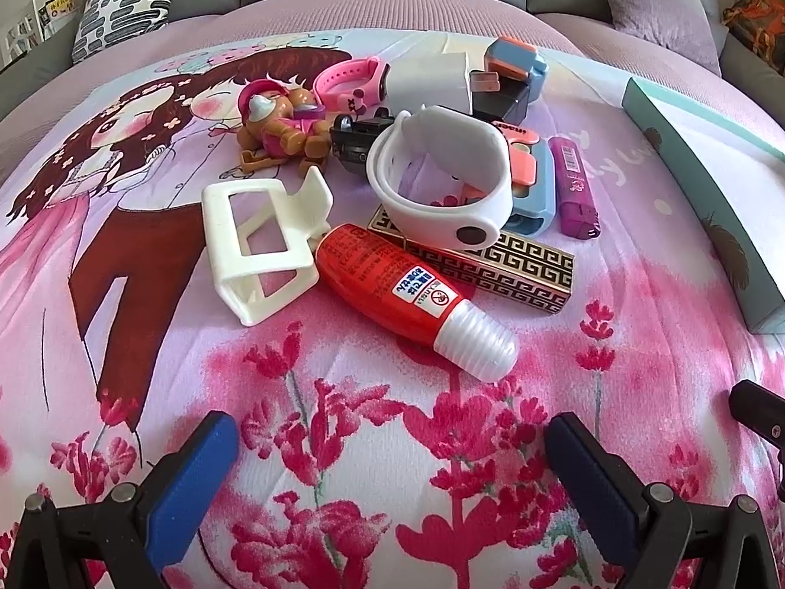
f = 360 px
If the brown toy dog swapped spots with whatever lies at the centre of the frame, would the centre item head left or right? left
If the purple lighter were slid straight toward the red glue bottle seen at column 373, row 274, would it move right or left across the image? left
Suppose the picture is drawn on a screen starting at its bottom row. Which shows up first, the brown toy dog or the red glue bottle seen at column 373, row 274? the red glue bottle
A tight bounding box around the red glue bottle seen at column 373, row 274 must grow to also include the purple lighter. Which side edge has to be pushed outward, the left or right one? right
